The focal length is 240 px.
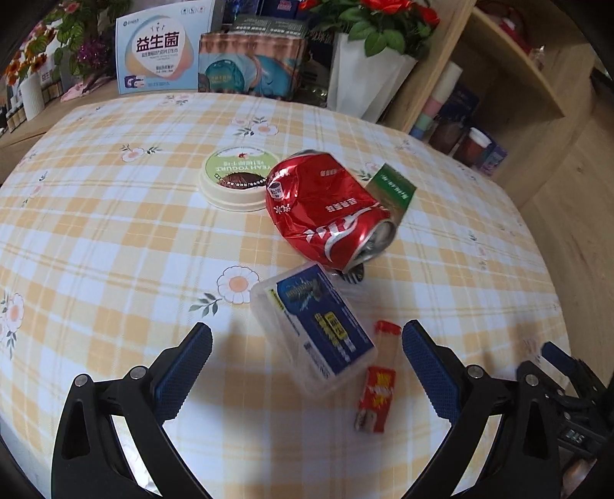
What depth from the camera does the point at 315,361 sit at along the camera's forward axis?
0.400ft

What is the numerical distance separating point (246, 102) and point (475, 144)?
1.816 ft

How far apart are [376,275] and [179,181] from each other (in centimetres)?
20.7

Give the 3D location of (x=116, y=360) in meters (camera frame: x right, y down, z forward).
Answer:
(-0.126, 0.070, 0.108)

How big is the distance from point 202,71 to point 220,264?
1.379 feet

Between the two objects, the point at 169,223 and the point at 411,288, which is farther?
the point at 411,288

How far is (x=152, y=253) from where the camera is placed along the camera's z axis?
0.157 metres

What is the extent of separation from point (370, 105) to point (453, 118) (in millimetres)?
440

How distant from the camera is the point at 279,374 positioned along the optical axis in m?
0.137

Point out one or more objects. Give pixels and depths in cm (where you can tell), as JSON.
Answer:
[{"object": "desk", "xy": [96, 238]}, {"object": "small red packet", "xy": [378, 388], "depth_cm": 13.6}, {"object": "blue label", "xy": [313, 330], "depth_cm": 13.2}, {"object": "crushed red soda can", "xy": [326, 209], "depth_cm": 16.9}, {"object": "round yogurt lid", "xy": [238, 179], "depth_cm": 19.7}]

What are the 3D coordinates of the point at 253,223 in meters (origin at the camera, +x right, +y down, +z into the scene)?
(-0.044, -0.026, 0.196)

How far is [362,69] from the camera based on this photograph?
1.079ft

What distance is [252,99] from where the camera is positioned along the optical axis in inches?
13.63

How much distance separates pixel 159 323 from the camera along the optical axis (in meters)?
0.133

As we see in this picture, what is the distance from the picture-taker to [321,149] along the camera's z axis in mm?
289

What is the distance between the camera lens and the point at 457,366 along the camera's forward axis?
0.216 ft

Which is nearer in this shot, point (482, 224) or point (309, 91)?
point (482, 224)

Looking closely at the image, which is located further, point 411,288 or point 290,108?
point 290,108
